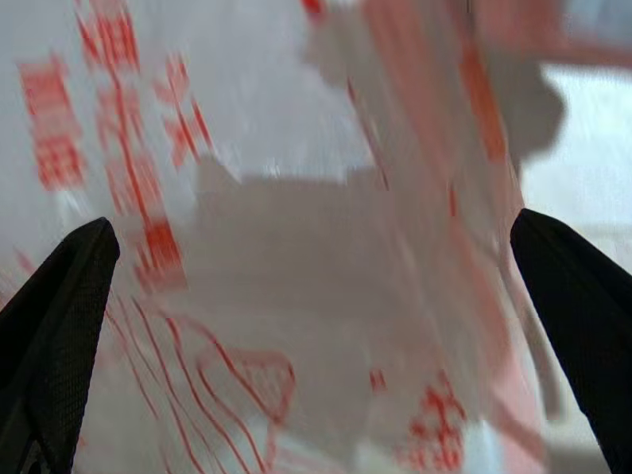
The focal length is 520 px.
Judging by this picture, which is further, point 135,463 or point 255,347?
point 135,463

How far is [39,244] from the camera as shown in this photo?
233mm

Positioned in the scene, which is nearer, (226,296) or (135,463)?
(226,296)

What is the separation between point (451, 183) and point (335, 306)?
76 millimetres

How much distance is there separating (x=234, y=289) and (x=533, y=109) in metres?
0.177

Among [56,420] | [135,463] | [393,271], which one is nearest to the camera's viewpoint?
[56,420]

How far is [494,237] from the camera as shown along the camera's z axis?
27.1 cm

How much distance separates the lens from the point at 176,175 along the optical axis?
22.9 centimetres

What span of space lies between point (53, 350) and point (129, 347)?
212 millimetres

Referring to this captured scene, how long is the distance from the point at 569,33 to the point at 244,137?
6.35 inches

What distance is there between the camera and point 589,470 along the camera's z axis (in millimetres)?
349

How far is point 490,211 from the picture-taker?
26.7 cm

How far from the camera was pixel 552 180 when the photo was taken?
0.950 feet

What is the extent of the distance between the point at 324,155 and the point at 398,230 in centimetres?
4.4

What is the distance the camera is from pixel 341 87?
0.728ft

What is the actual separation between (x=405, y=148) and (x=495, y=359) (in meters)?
0.114

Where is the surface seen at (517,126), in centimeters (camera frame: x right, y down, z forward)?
(10.2, -5.7, 28.2)

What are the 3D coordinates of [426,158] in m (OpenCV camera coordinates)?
(0.047, -0.034, 0.232)

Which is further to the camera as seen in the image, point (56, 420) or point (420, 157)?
point (420, 157)

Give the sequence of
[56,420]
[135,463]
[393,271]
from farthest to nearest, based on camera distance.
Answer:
1. [135,463]
2. [393,271]
3. [56,420]

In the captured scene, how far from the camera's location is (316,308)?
235mm

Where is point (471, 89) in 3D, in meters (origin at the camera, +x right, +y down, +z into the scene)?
(0.071, -0.068, 0.251)

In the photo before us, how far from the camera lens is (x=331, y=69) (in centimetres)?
22.3
